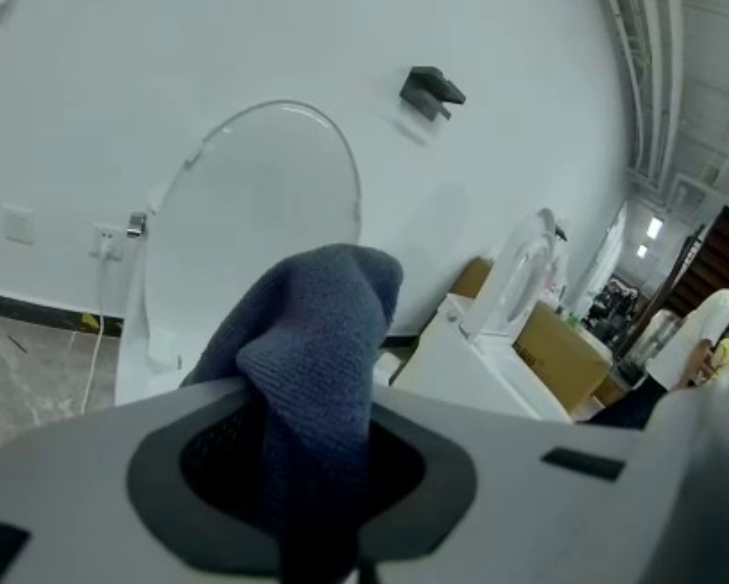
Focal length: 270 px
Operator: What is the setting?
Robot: It is an indoor space with toilets lined up along a white wall.
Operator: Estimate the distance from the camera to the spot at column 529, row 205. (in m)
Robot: 1.506
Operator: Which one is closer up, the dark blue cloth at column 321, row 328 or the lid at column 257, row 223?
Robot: dark blue cloth
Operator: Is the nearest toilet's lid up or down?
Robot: Up
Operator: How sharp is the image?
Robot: Slightly blurry
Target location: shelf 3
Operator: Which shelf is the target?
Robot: Shelf 3
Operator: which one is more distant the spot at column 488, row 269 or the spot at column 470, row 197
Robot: spot at column 488, row 269
